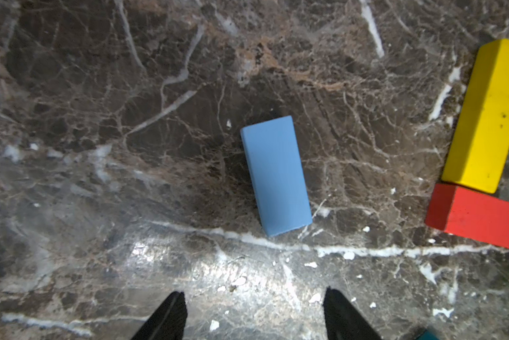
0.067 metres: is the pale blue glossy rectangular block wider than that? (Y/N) N
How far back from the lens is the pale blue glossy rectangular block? 0.124 metres
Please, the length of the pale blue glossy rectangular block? 0.060 metres
